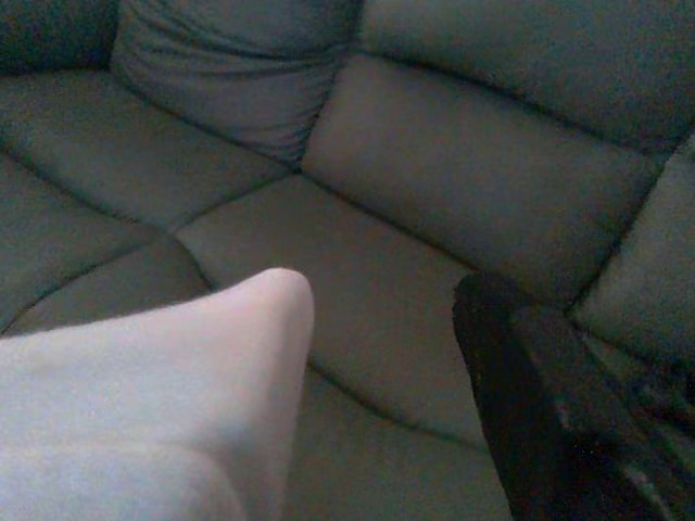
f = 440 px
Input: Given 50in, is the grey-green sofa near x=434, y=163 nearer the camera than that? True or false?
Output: true
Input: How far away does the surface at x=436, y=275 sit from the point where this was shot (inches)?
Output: Its depth is about 24.2in.
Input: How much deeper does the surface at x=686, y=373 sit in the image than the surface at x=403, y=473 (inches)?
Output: That's about 4.8in.
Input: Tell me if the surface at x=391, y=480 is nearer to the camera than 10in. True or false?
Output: false
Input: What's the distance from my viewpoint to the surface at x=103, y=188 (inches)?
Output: 23.9in from the camera.
